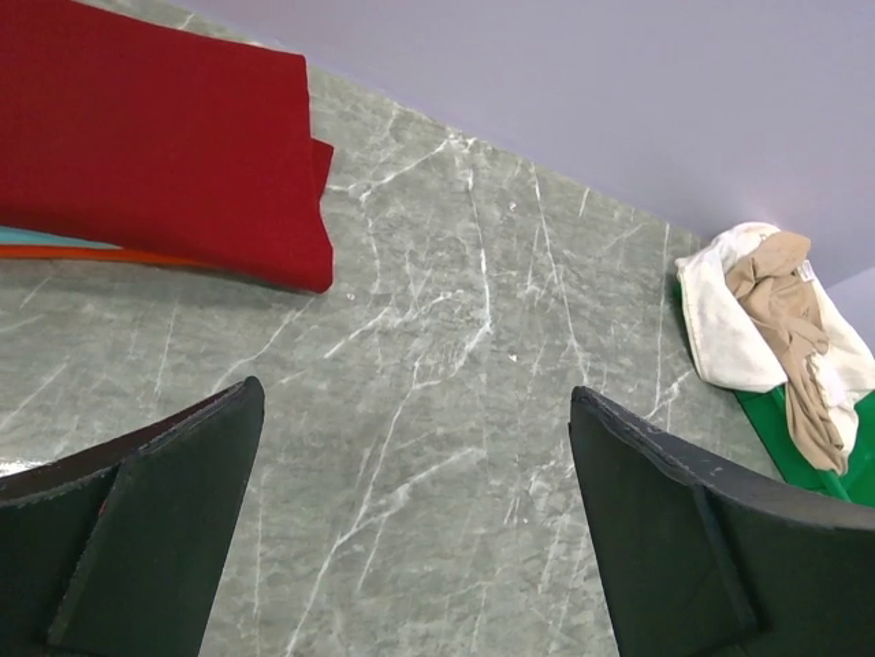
Question: Give the straight-line distance between the red shirt located at (x=151, y=137) and the tool tip.
(a) 21.7 cm
(b) 34.2 cm
Answer: b

